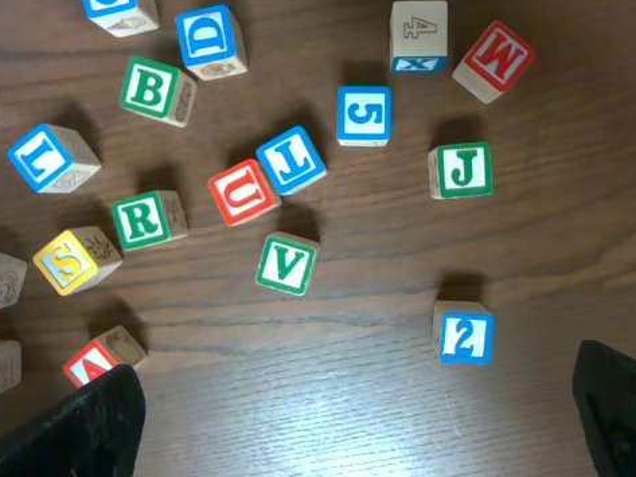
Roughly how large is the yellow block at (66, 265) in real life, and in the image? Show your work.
True size ≈ 3.0 cm
Edge pixels: (50, 244), (81, 284)
Size in pixels = √((81 - 50)² + (284 - 244)²) = 51 px
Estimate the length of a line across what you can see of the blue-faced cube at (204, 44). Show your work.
True size ≈ 3.4 cm
Edge pixels: (182, 49), (241, 36)
Size in pixels = √((241 - 182)² + (49 - 36)²) = 60 px
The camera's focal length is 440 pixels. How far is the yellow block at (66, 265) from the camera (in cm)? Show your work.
Depth = focal length × true size / size in pixels = 440 × 3.0 / 51 = 25.9 cm
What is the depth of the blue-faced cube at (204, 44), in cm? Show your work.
Depth = focal length × true size / size in pixels = 440 × 3.4 / 60 = 24.9 cm
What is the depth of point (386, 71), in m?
0.273
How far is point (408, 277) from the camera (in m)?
0.283
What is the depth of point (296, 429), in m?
0.293
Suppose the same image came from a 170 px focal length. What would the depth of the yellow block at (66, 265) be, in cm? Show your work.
Depth = focal length × true size / size in pixels = 170 × 3.0 / 51 = 10.0 cm
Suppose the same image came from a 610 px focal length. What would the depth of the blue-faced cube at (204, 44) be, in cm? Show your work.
Depth = focal length × true size / size in pixels = 610 × 3.4 / 60 = 34.6 cm
